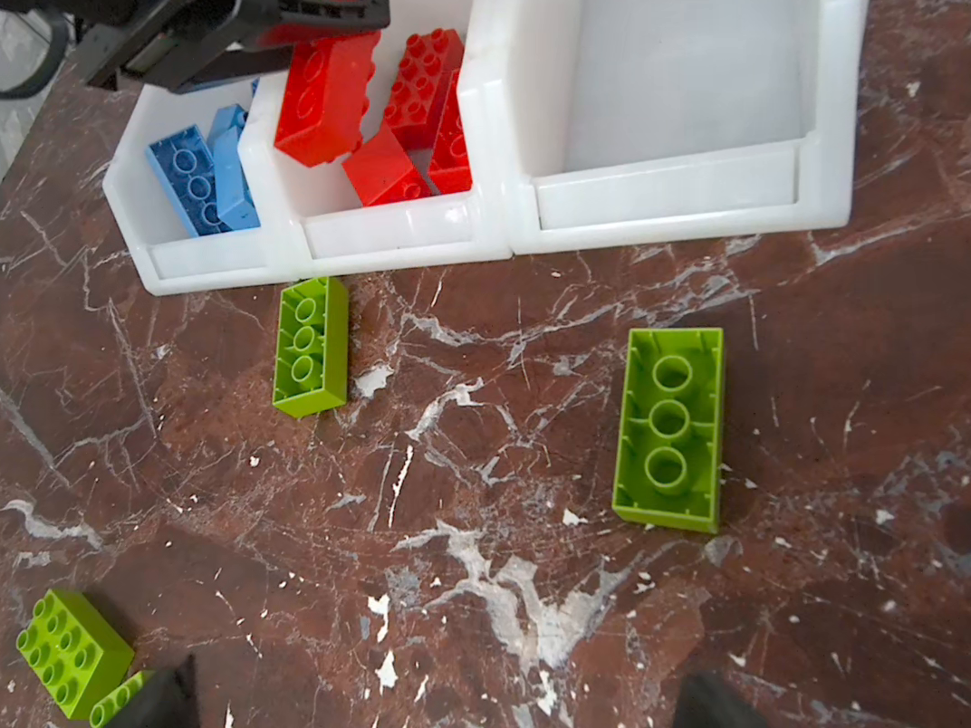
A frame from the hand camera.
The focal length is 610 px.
> Operator check: the green lego located at 77,655 left or right of TCP? Tell me briefly.
The answer is left.
> Does reaching the green brick located at 675,376 mean moving the hand left or right? Tell me briefly.
For the green brick located at 675,376, it's right.
> What distance lies between the red lego located at 433,52 and the tips of the gripper? Roughly is fine. Tell me briefly.
Close to 33cm.
> How far must I push the gripper forward so the fingertips line up with the green lego located at 77,655? Roughly is fine. Tell me briefly.
Something like 15cm.
> If the gripper moves 8.7cm in the direction it points, is it still short of the green brick located at 675,376, or not? (Y/N)
Y
